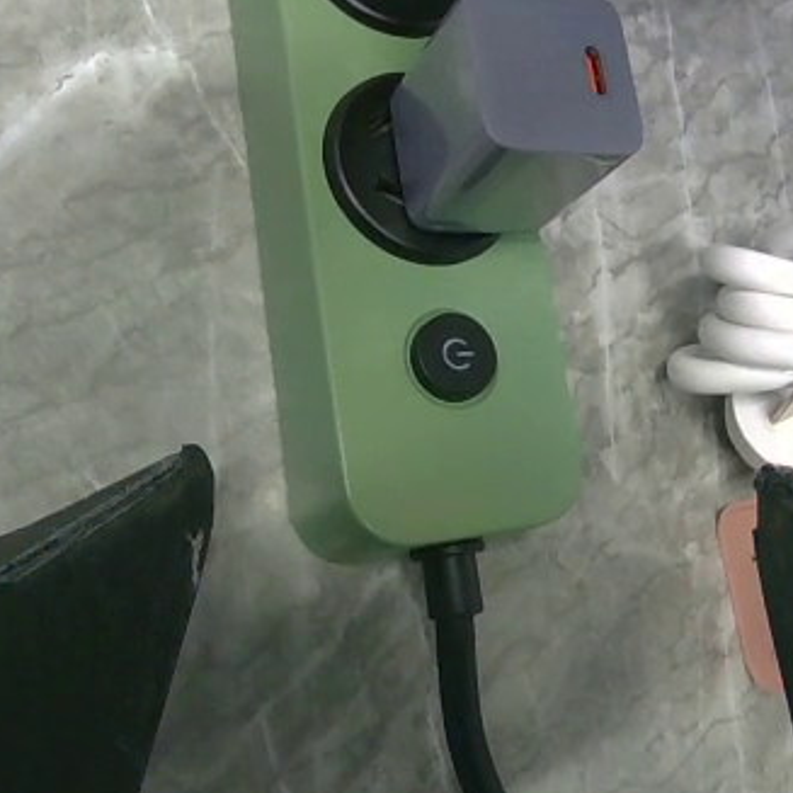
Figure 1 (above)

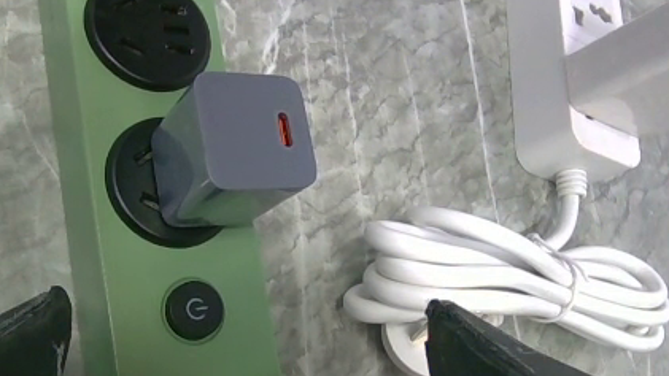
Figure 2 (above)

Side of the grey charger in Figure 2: left.
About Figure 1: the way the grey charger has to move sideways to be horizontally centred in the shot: left.
